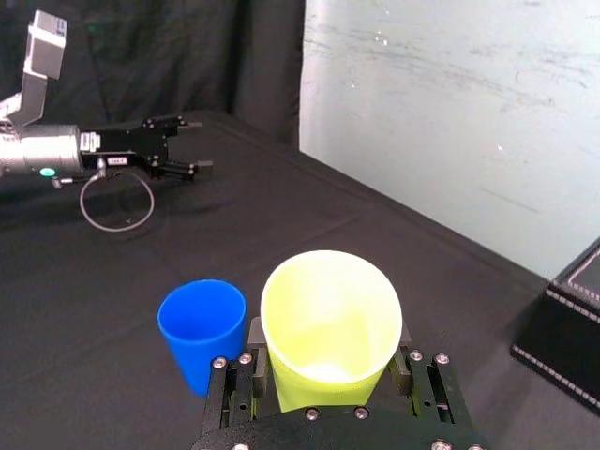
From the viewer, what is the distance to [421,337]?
36.6cm

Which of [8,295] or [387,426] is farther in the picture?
[8,295]

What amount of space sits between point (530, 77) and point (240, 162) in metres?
0.517

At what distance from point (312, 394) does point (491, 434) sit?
0.732 feet

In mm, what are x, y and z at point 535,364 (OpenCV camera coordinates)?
(212, 122, 334)

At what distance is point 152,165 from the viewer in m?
0.435

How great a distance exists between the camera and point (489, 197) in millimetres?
735

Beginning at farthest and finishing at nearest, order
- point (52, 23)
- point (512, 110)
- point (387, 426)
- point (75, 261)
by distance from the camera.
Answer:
point (512, 110) > point (75, 261) > point (52, 23) > point (387, 426)

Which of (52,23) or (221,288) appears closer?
(221,288)

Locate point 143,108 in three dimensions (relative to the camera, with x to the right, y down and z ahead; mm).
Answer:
(-367, -282, 843)

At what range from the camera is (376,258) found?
46.6 centimetres

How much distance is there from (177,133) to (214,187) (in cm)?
11.8

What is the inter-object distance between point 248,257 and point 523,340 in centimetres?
30.3

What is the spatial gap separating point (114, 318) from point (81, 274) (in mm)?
90

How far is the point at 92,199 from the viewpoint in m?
0.549

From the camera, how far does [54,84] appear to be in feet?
2.365

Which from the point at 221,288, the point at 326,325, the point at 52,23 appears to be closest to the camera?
the point at 326,325

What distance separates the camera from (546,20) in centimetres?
57.2

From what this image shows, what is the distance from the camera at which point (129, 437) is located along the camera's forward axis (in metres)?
0.274

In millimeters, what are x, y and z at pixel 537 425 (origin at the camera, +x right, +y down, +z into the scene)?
(190, 158, 297)

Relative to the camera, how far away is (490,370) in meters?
0.336

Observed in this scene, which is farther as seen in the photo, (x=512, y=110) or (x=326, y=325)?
(x=512, y=110)

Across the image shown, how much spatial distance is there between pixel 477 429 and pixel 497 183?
1.791ft
